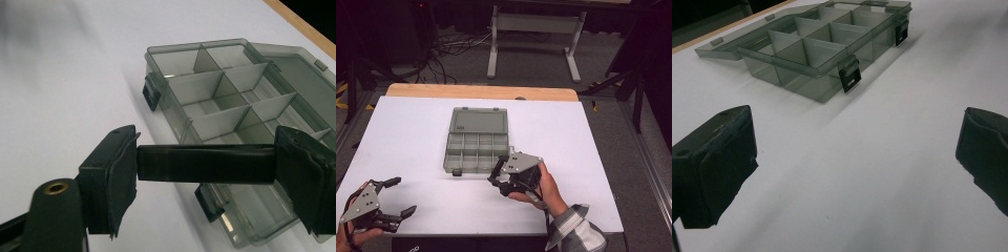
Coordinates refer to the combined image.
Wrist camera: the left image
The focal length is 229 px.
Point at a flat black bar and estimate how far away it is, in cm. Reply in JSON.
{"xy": [206, 164], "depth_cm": 8.7}
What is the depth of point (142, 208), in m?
0.176
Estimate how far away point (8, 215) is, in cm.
15.4
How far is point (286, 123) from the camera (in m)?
0.262
